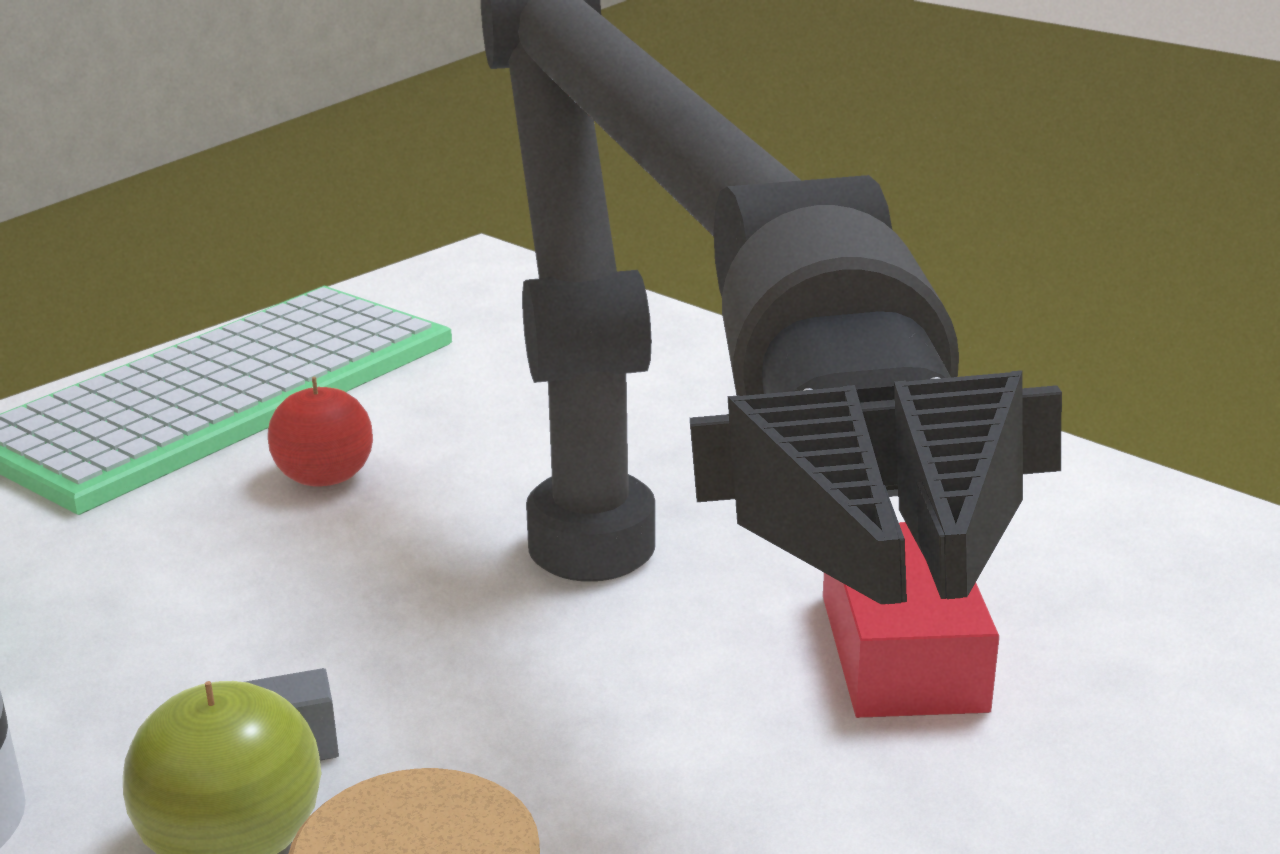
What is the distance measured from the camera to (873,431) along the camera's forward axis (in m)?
0.425

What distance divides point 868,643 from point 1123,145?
362.9cm

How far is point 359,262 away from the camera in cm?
338.1

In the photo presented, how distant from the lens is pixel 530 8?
0.813m

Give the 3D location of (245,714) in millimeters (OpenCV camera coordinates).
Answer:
(-154, 112, 624)

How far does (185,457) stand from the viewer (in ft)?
3.119

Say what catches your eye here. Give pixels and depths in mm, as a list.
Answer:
- keyboard (201, 395): 1008 mm

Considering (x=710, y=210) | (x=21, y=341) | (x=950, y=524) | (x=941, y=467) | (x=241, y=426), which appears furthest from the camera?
(x=21, y=341)

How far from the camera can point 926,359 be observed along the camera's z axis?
43.8 centimetres

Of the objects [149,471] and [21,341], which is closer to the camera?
[149,471]

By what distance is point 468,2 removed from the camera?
4.903 meters

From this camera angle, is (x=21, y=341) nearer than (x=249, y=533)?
No

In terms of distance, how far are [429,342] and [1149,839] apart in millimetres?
606

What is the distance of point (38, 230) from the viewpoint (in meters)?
3.581

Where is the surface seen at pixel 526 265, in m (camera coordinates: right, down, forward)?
(-0.089, -0.126, 1.245)

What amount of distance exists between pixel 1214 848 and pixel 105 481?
2.020 feet

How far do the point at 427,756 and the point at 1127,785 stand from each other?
0.305m

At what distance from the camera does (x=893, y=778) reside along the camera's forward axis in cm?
69.2
